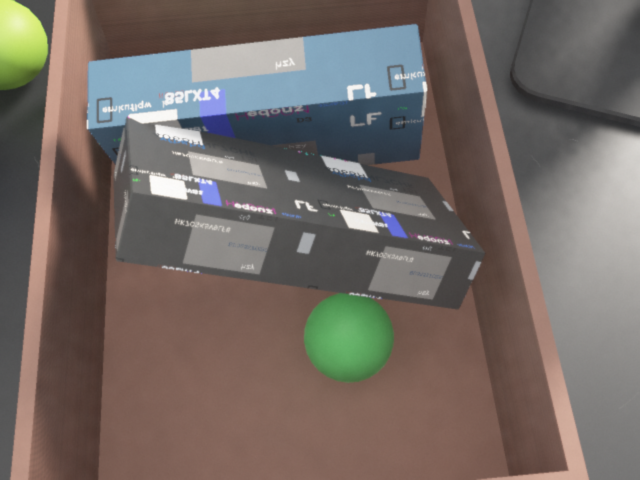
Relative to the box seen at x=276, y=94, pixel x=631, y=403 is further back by 7.5 cm.
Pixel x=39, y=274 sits 41.2 cm from the camera.
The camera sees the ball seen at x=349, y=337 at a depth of 46.1 cm.
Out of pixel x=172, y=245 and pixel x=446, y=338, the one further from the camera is pixel x=446, y=338.
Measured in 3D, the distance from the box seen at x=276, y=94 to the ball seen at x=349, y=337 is 14.5 cm.
